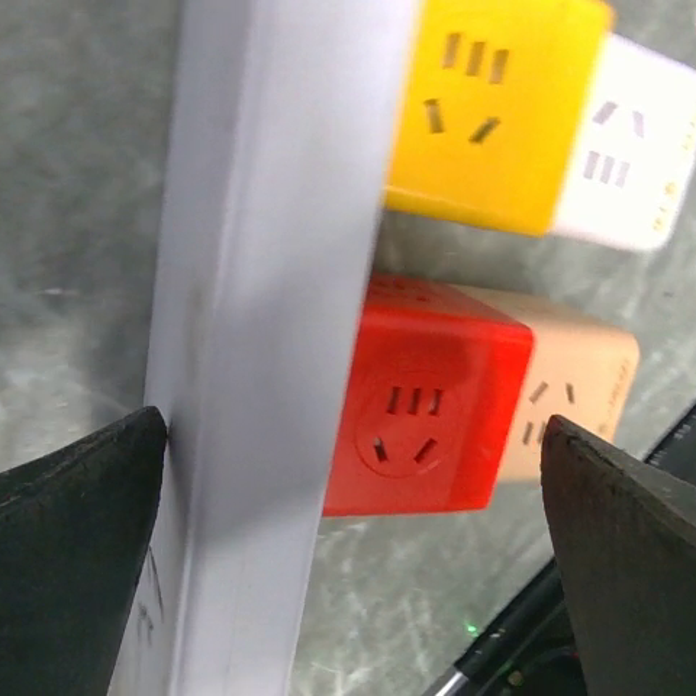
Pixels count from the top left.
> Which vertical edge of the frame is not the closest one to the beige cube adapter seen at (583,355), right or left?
left
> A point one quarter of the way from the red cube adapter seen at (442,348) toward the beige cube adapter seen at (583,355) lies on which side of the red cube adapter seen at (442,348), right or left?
right
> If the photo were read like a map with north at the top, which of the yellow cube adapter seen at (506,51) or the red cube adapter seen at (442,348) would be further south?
the red cube adapter
